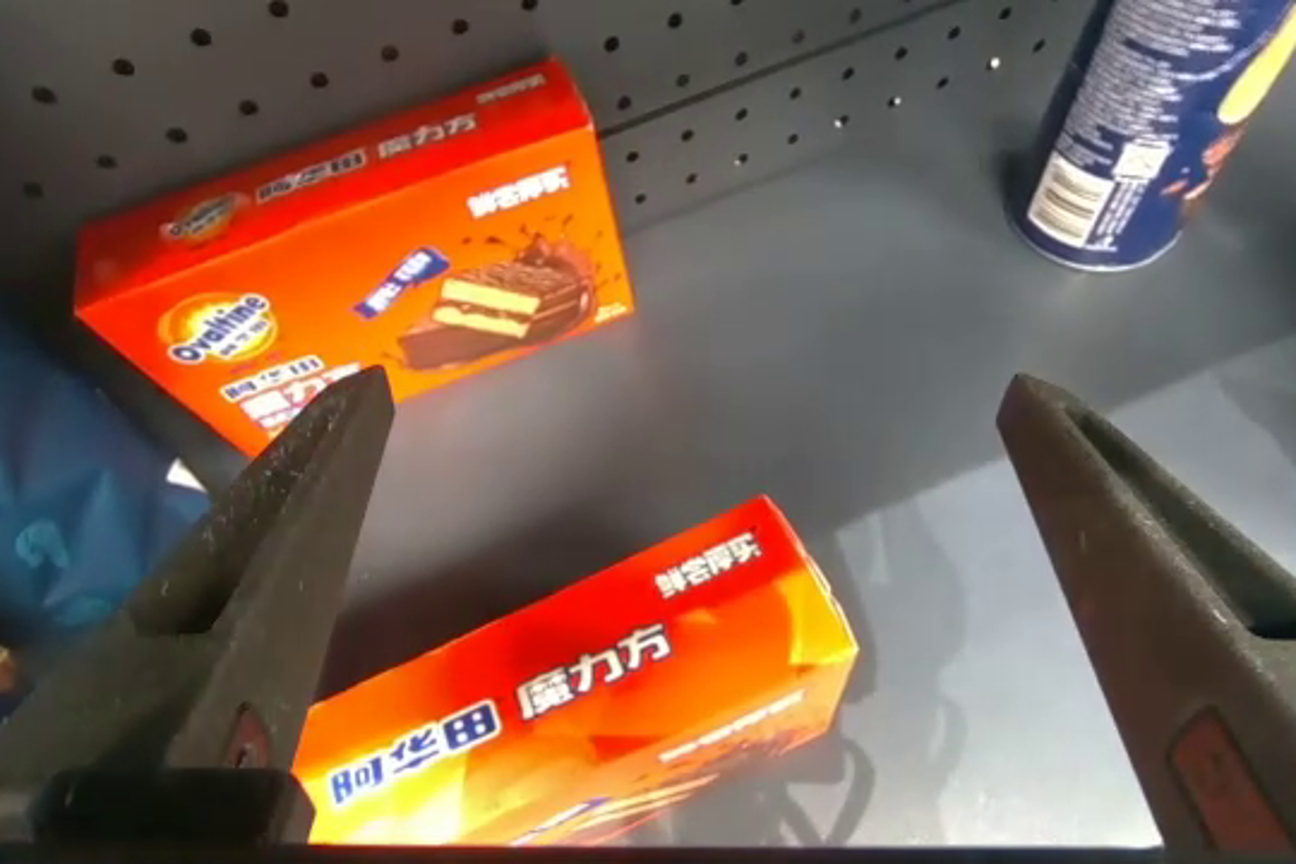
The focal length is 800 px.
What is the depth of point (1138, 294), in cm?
31.0
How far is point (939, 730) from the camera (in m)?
0.241
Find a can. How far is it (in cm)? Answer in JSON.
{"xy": [1179, 61], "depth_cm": 23.4}
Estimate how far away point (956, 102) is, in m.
0.363
